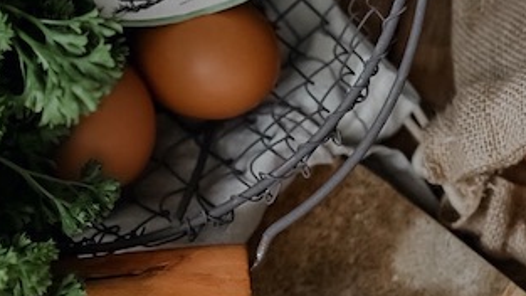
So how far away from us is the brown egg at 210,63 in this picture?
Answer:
Around 82.2 cm
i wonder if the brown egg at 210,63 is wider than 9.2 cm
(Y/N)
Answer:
N
